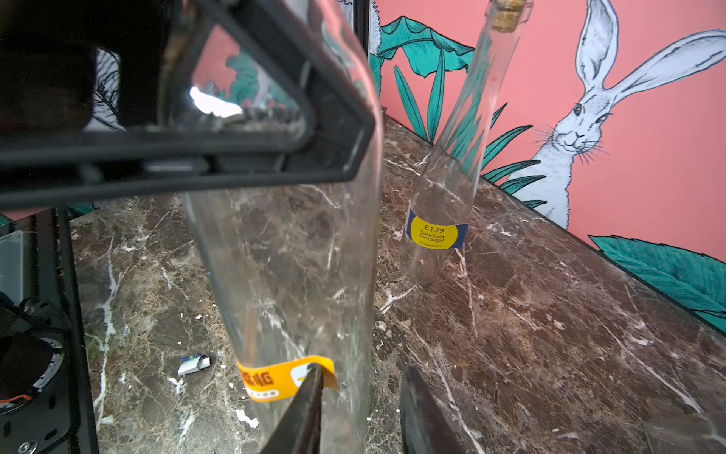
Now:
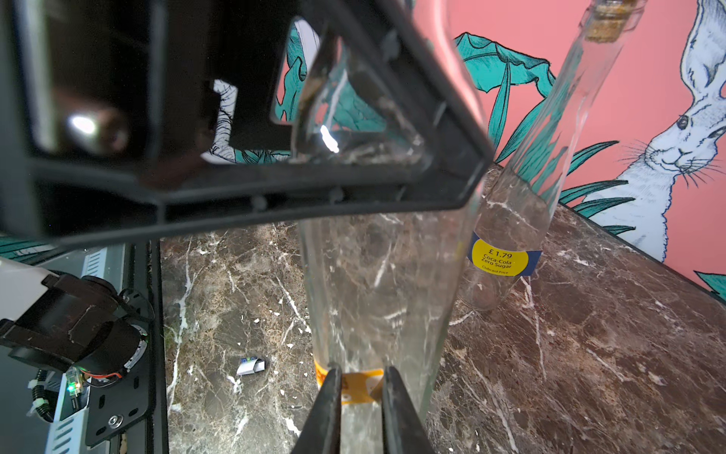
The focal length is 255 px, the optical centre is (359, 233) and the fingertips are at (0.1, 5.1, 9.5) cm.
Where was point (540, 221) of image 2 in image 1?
[469, 197]
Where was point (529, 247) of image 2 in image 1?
[460, 221]
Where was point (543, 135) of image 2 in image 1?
[469, 118]
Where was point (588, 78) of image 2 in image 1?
[496, 65]
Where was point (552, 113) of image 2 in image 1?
[471, 97]
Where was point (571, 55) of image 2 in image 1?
[480, 42]
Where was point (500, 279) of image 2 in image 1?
[437, 252]
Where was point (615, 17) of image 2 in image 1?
[511, 9]
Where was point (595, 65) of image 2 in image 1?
[500, 53]
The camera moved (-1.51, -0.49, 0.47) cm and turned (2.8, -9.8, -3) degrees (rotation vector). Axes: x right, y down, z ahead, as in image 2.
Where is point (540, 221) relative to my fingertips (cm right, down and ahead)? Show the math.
Same point in image 1: (469, 197)
Lens distortion: small, but non-square pixels can throw off triangulation
Estimated depth ~ 24.8 cm
Right of the camera = (x - centre x) * depth / focal length = (540 - 359) * 24.8 / 255 = 17.6 cm
Down from the camera = (y - centre y) * depth / focal length = (221 - 233) * 24.8 / 255 = -1.2 cm
Offset = (right, down, depth) - fingertips = (17.6, -1.2, 24.8) - (0.1, 5.1, 9.5) = (17.5, -6.3, 15.3) cm
Between the fingers? no
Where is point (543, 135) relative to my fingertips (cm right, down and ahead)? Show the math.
Same point in image 1: (469, 118)
Lens distortion: small, but non-square pixels can throw off triangulation
Estimated depth ~ 20.8 cm
Right of the camera ~ 15.1 cm
Down from the camera ~ -7.5 cm
Offset = (right, down, depth) - fingertips = (15.1, -7.5, 20.8) - (0.1, 5.1, 9.5) = (15.0, -12.6, 11.3) cm
Between the fingers? no
